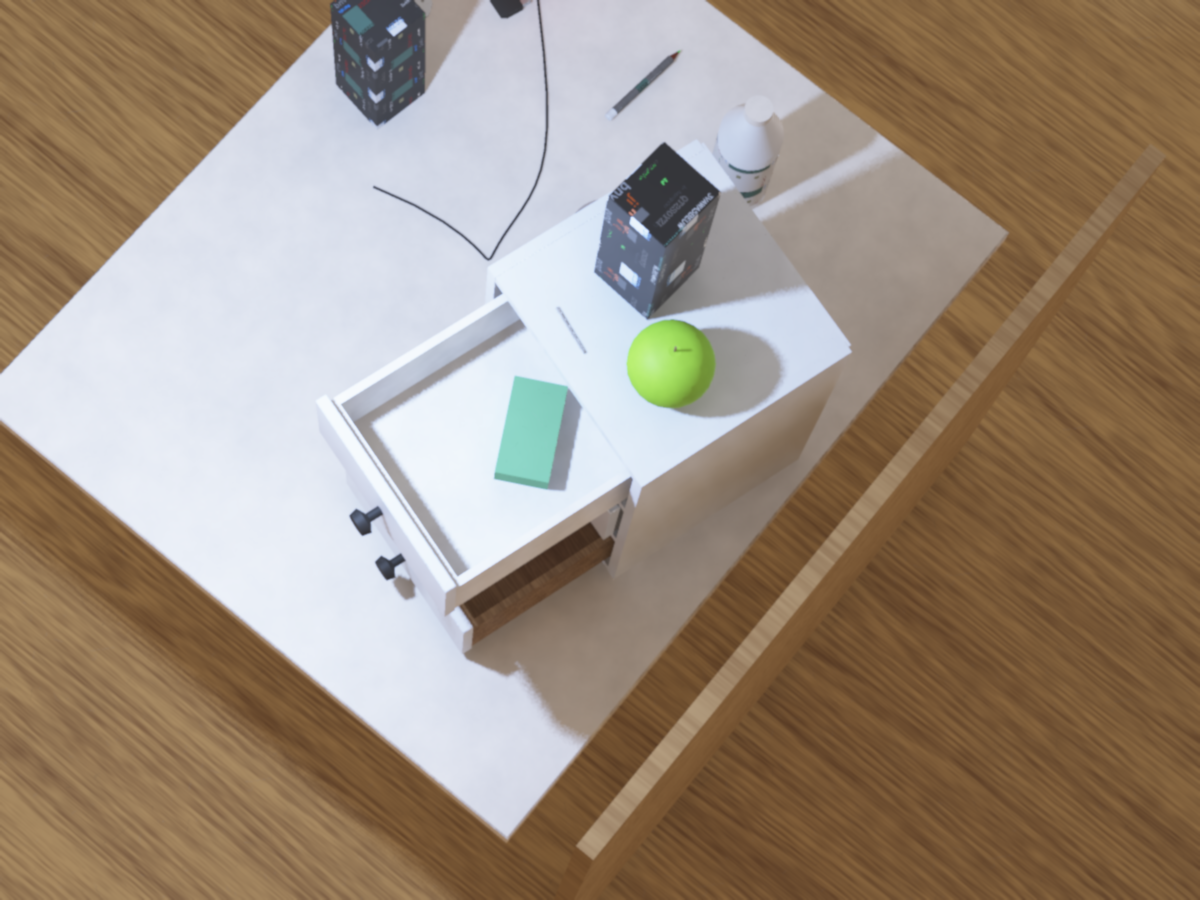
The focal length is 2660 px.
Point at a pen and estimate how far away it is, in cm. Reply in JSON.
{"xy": [641, 86], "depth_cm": 299.2}
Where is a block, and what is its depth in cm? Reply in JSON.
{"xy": [530, 432], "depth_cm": 258.8}
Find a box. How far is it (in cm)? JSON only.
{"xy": [655, 230], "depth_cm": 234.8}
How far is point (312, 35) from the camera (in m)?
3.72
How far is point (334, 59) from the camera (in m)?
2.91
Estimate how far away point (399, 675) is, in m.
2.80
